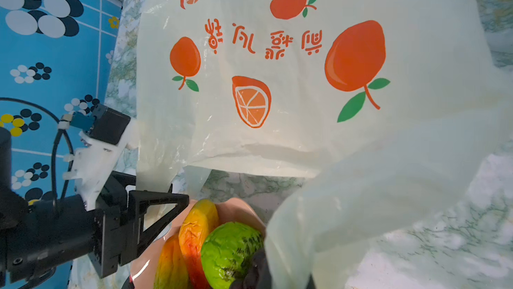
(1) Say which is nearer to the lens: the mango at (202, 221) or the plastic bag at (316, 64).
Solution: The plastic bag
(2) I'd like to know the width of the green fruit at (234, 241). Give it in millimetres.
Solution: About 55 millimetres
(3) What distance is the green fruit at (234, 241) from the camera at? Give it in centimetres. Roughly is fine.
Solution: About 25 centimetres
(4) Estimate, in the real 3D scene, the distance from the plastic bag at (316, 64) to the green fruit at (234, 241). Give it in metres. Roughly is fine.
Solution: About 0.19 metres
